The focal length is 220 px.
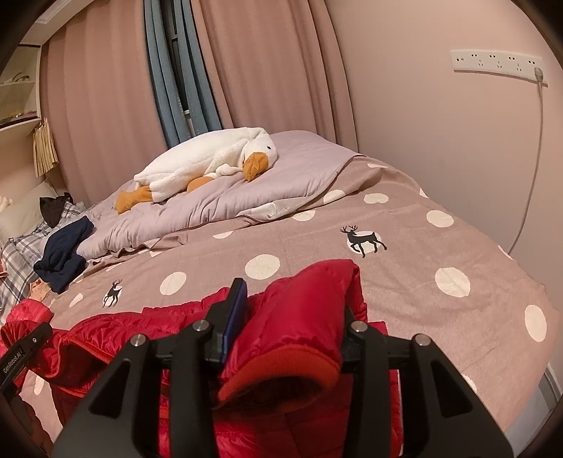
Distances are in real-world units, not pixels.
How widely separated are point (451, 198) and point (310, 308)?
3.194 feet

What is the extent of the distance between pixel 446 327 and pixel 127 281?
639 millimetres

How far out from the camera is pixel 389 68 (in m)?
0.76

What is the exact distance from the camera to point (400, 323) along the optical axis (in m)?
0.23

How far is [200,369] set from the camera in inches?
2.30

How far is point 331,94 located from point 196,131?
89.5cm

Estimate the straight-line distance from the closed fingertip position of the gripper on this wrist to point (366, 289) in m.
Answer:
0.21

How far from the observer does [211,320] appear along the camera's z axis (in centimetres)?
8.5

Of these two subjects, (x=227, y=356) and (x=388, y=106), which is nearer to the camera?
(x=227, y=356)

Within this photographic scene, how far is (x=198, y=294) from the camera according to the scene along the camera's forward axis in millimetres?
362

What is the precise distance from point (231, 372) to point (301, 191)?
0.53m

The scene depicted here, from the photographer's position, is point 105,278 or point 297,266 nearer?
point 297,266

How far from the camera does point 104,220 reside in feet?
2.50

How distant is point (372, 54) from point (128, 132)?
1550 millimetres

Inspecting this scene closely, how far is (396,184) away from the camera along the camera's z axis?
0.54 meters

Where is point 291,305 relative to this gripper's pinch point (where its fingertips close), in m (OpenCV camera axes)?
(0.003, -0.006, -0.045)

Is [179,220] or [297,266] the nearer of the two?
[297,266]

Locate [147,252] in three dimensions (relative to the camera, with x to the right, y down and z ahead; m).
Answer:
(-0.372, 0.059, 0.511)

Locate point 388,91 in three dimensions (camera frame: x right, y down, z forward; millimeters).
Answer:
(554, -720, 854)

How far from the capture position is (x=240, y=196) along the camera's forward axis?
0.57 m

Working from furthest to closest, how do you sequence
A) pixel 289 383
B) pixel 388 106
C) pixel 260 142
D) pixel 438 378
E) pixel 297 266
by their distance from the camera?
pixel 388 106
pixel 260 142
pixel 297 266
pixel 289 383
pixel 438 378

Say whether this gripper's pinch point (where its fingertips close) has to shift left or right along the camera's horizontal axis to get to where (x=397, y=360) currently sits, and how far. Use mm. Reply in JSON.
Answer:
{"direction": "right", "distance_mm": 46}

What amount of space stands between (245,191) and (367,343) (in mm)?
551

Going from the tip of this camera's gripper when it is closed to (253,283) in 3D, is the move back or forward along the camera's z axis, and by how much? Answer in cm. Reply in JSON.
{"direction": "forward", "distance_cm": 23.2}

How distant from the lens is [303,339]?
65 millimetres

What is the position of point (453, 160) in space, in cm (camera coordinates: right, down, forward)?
(69.6, -28.4, 63.9)

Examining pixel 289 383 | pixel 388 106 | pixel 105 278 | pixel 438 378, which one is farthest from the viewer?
pixel 388 106
